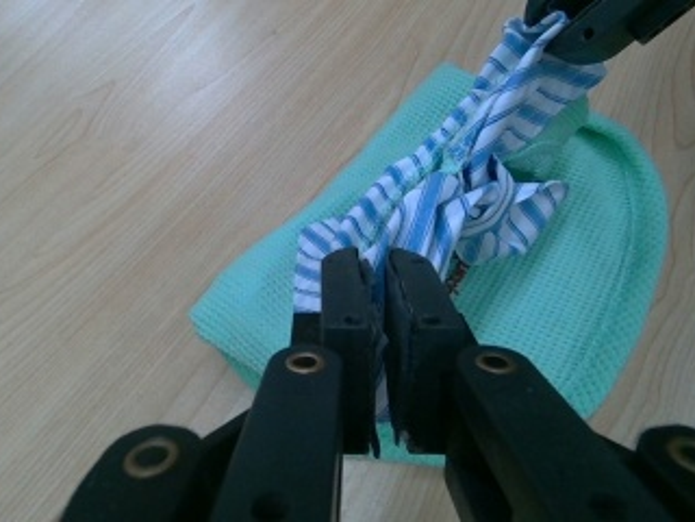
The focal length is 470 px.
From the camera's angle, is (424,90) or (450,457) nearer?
(450,457)

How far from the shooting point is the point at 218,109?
0.800 feet

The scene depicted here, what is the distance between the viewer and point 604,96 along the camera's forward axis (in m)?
0.228

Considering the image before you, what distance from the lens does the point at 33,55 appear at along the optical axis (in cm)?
27.5

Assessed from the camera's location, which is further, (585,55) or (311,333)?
(585,55)

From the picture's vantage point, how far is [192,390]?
7.06 inches

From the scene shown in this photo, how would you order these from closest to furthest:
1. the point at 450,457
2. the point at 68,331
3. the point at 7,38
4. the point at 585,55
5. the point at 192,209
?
the point at 450,457
the point at 585,55
the point at 68,331
the point at 192,209
the point at 7,38

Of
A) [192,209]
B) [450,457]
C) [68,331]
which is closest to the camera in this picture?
[450,457]

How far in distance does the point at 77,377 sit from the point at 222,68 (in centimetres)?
17.5

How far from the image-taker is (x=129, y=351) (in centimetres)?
18.8

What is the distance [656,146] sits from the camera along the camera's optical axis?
8.38 inches

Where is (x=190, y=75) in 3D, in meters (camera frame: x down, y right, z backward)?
(-0.103, -0.088, -0.258)

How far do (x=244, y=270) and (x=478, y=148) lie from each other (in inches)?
4.08

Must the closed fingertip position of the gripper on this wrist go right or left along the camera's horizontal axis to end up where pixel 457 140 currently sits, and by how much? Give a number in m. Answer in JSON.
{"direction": "right", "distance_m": 0.033}

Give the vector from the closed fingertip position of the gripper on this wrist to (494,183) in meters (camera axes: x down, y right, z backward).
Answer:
(-0.033, 0.044, -0.044)

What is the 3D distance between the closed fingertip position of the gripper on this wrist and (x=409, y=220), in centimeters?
3.8

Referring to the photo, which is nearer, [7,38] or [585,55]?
[585,55]

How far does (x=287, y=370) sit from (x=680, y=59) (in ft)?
0.858

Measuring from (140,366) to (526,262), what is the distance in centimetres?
16.0

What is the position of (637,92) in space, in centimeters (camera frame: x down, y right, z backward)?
(-7.9, 13.6, -22.7)

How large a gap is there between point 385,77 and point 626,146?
0.116 m

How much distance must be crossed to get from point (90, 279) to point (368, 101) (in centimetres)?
15.7

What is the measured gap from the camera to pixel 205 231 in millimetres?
211

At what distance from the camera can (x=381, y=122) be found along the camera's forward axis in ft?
0.759

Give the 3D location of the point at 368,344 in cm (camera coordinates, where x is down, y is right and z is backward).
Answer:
(1.4, 0.3, -7.8)

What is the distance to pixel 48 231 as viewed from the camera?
217mm

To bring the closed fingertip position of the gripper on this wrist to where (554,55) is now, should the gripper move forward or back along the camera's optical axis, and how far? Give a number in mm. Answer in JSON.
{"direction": "forward", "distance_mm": 24}
